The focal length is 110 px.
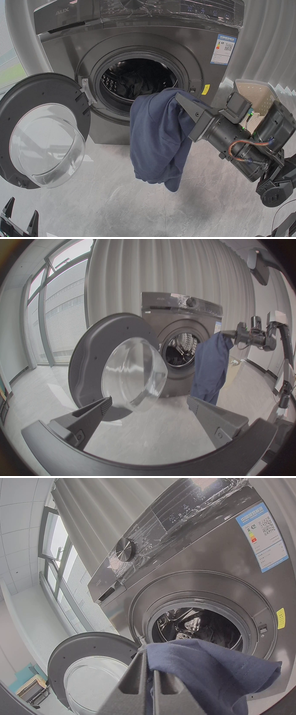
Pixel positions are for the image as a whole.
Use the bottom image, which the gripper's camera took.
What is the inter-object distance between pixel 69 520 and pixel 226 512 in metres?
1.656

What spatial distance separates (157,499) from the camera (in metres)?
0.186

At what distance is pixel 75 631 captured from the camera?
297.2cm

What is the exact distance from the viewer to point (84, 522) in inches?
37.96

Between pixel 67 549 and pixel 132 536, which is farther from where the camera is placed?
pixel 67 549

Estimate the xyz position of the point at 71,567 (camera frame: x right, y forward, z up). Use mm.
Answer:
(-1520, 1918, 579)

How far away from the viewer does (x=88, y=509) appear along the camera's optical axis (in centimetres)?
86.8

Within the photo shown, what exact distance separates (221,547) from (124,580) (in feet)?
0.834

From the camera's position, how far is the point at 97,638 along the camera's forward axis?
365mm

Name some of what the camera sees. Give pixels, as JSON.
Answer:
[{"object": "blue garment", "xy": [217, 680]}]

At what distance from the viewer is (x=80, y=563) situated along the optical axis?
1.726 metres

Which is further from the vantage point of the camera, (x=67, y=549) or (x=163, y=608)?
(x=67, y=549)

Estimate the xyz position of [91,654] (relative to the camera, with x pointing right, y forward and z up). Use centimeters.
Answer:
(-20.4, 35.3, -21.0)

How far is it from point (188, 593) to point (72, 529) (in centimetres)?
156.7

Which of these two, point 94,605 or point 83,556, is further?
point 94,605

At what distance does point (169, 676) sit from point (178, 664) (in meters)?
0.011

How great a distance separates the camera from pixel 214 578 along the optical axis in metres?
0.206

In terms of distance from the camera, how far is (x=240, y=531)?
141mm
